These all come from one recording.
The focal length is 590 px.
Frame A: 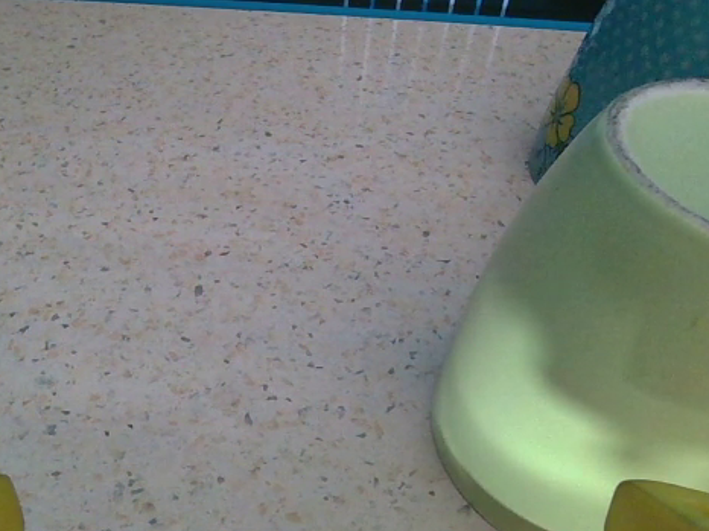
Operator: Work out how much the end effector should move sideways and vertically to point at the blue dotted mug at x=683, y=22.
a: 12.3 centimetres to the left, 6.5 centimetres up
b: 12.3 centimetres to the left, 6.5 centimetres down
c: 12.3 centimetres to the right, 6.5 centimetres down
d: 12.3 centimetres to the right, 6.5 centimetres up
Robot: d
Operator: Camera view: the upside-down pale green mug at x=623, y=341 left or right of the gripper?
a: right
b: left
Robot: a
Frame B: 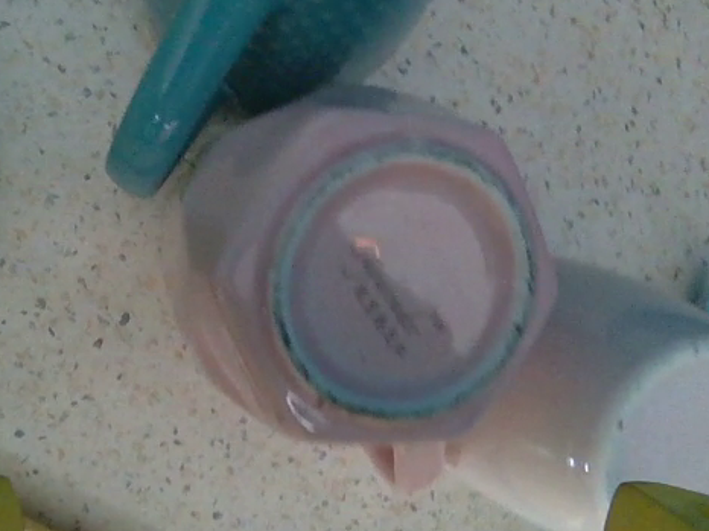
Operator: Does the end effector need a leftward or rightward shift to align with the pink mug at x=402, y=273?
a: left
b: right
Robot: b
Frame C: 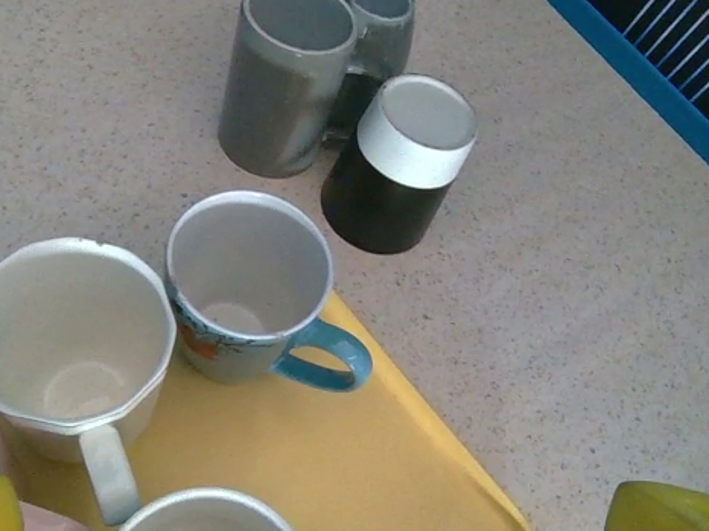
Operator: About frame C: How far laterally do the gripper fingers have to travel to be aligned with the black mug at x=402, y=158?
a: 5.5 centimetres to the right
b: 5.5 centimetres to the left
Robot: a
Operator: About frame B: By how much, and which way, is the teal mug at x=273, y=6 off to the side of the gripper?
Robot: 0.8 centimetres to the left
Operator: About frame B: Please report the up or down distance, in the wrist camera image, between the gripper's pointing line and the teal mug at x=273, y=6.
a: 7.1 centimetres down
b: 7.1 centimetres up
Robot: b
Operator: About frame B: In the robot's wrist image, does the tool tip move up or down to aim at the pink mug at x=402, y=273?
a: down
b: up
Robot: b
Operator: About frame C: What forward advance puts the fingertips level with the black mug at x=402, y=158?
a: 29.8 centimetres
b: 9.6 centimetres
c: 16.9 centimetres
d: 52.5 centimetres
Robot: a
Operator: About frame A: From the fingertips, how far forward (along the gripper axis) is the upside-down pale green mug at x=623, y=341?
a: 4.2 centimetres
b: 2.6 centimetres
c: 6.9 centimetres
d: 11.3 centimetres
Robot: b
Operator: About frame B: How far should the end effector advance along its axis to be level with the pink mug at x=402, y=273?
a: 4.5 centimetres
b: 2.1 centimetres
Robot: b
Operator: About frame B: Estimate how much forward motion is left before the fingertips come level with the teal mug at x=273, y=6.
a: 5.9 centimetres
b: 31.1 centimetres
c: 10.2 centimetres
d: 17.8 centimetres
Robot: a
